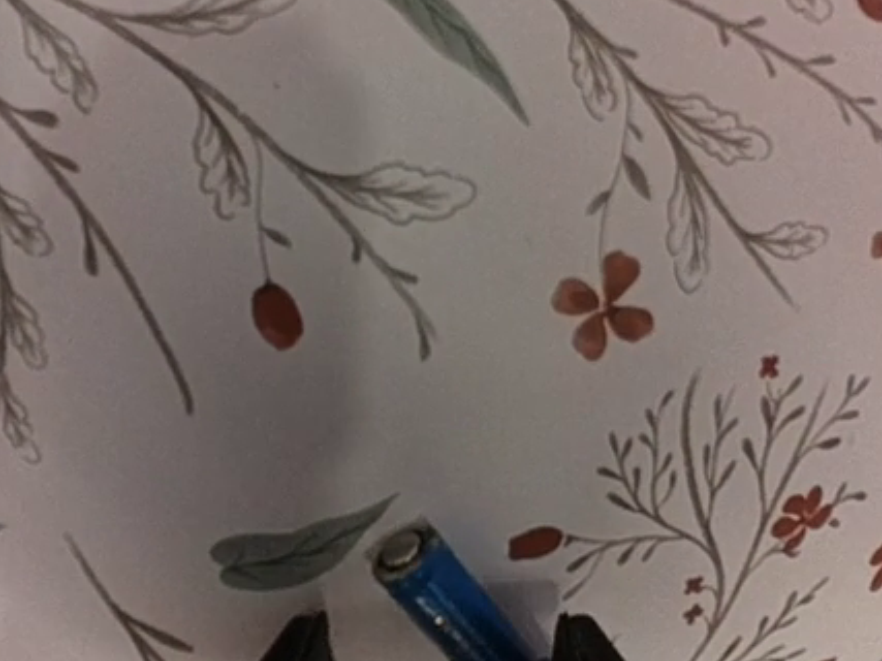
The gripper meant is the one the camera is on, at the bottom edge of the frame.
From the camera's perspective on the wrist, up or down to point at the bright blue battery at (416,564)?
up
